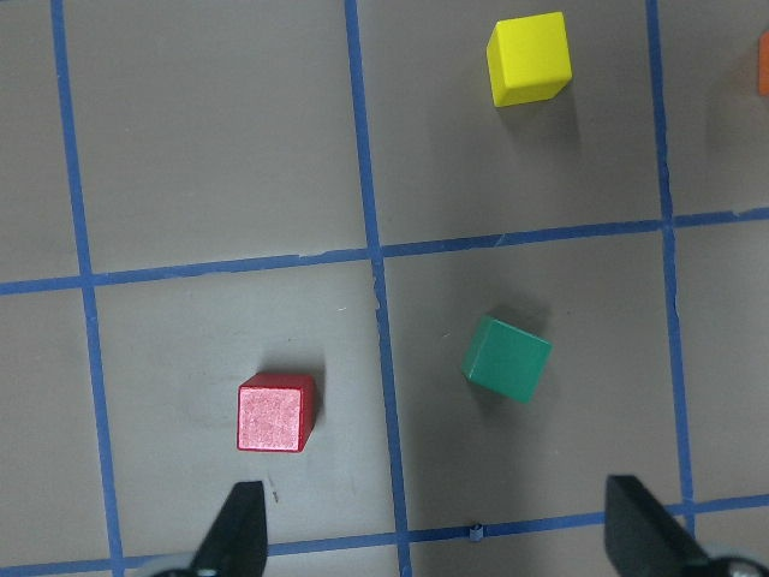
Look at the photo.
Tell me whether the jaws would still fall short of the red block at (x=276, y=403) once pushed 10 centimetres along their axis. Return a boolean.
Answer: True
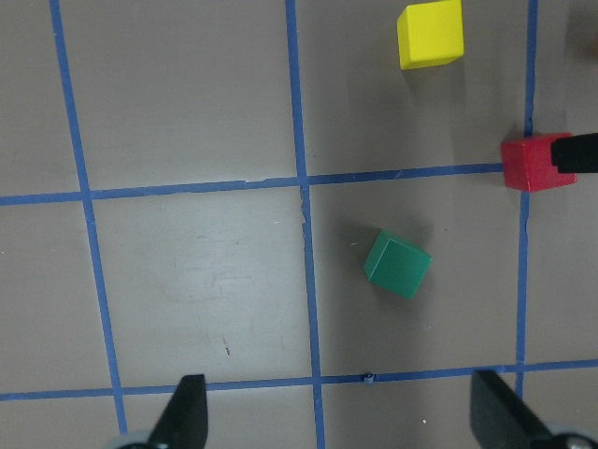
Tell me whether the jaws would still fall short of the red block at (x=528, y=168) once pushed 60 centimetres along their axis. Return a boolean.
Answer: False
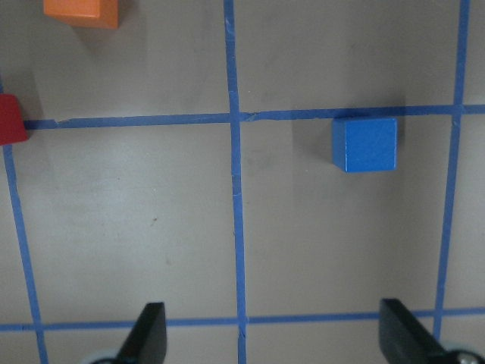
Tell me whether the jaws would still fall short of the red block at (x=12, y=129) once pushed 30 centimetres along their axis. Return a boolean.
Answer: False
